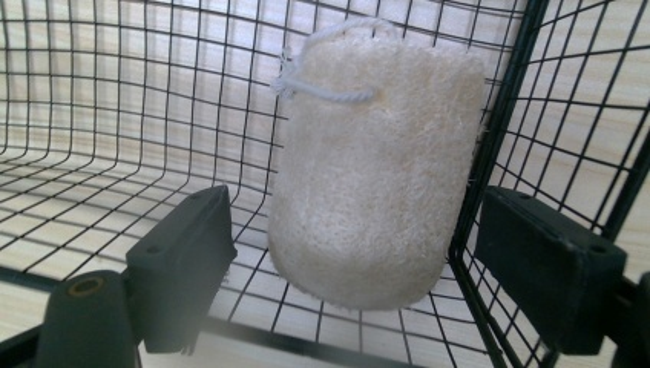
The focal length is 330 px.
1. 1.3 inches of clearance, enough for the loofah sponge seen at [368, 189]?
No
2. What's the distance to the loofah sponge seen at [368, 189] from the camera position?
Roughly 3.6 inches
